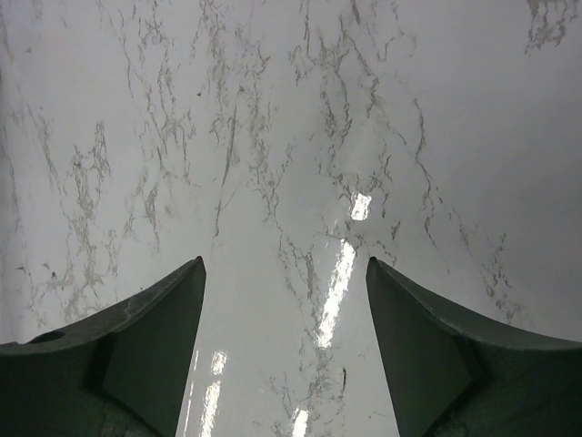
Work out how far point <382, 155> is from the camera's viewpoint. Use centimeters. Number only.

17.8

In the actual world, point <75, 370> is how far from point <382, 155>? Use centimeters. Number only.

15.5

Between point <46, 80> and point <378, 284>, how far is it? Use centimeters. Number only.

38.9

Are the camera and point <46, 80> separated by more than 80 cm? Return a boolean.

False

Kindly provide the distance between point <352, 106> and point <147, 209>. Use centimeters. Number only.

18.4

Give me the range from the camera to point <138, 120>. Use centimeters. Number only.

28.0

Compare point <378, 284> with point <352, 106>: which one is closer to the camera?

point <378, 284>

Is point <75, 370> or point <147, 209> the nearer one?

point <75, 370>

